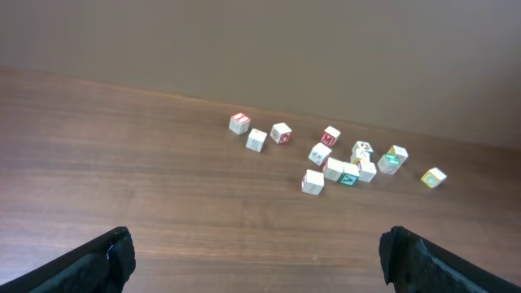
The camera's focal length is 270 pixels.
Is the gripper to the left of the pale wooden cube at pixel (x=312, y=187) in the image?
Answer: Yes.
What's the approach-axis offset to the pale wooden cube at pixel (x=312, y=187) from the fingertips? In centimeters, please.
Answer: 31.1
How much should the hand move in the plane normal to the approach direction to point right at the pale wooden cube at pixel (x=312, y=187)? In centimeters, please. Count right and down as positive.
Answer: [8.9, 19.3]
